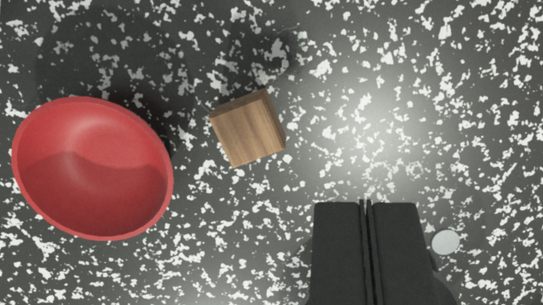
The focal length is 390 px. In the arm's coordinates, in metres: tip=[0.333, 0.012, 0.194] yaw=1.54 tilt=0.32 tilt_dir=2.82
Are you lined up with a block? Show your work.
Block: pixel (248, 128)
Going straight down, the gripper lands at: (326, 121)
Offset right in the picture ~ -0.045 m
Offset up in the picture ~ 0.005 m
Picture right, in the arm's axes = (cos(yaw), sin(yaw)) = (cos(1.54), sin(1.54)) = (0.031, 1.000)
Picture up, in the arm's axes = (-sin(yaw), cos(yaw)) = (-1.000, 0.031)
Move = offset right * picture right + offset up * picture up = -0.045 * (0.031, 1.000) + 0.005 * (-1.000, 0.031) = (-0.006, -0.045) m
New position = tip + move = (0.333, 0.012) + (-0.006, -0.045) = (0.327, -0.033) m
Length of the move = sqrt((-0.006)**2 + (-0.045)**2) = 0.045 m
Lined up (within 0.02 m)? 0.045 >= 0.02, so no
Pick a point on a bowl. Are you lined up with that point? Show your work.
Bowl: pixel (92, 168)
Going straight down, the gripper lands at: (326, 121)
Offset right in the picture ~ -0.147 m
Offset up in the picture ~ -0.027 m
Picture right, in the arm's axes = (cos(yaw), sin(yaw)) = (cos(1.54), sin(1.54)) = (0.031, 1.000)
Picture up, in the arm's axes = (-sin(yaw), cos(yaw)) = (-1.000, 0.031)
Move = offset right * picture right + offset up * picture up = -0.147 * (0.031, 1.000) + (-0.027) * (-1.000, 0.031) = (0.022, -0.148) m
New position = tip + move = (0.333, 0.012) + (0.022, -0.148) = (0.355, -0.136) m
Length of the move = sqrt(0.022**2 + (-0.148)**2) = 0.150 m
Lined up (within 0.02 m)? 0.150 >= 0.02, so no
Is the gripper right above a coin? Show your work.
Coin: pixel (445, 241)
Going straight down, the gripper lands at: (326, 121)
Offset right in the picture ~ 0.087 m
Offset up in the picture ~ -0.090 m
Picture right, in the arm's axes = (cos(yaw), sin(yaw)) = (cos(1.54), sin(1.54)) = (0.031, 1.000)
Picture up, in the arm's axes = (-sin(yaw), cos(yaw)) = (-1.000, 0.031)
Move = offset right * picture right + offset up * picture up = 0.087 * (0.031, 1.000) + (-0.090) * (-1.000, 0.031) = (0.093, 0.084) m
New position = tip + move = (0.333, 0.012) + (0.093, 0.084) = (0.426, 0.096) m
Length of the move = sqrt(0.093**2 + 0.084**2) = 0.125 m
Lined up (within 0.02 m)? 0.125 >= 0.02, so no
